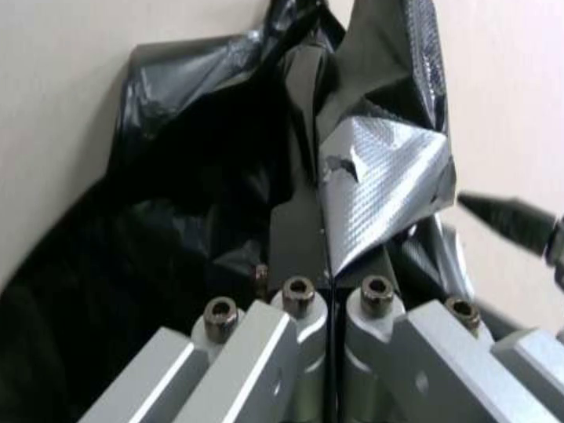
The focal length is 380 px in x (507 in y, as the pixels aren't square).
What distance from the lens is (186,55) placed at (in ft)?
1.012

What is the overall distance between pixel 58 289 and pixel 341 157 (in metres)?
0.264

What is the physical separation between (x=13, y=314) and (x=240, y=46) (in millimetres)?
242

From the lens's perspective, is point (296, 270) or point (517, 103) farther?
point (517, 103)

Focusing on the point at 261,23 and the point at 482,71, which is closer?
the point at 261,23

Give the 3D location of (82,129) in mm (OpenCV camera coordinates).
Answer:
(-165, -51, 314)

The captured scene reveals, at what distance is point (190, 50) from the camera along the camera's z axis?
0.313 meters

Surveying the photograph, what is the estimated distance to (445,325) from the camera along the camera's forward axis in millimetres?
86

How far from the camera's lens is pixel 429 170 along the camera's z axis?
5.31 inches

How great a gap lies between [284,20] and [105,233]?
0.215 m

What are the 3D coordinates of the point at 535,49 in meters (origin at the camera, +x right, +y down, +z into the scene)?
(0.424, -0.204, 0.628)

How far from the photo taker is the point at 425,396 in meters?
0.086

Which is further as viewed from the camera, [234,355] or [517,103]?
[517,103]

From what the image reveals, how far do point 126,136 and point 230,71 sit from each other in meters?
0.099

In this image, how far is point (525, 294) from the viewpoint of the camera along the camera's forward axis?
72.4 cm

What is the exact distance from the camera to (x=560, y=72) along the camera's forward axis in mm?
671

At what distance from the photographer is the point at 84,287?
0.997ft
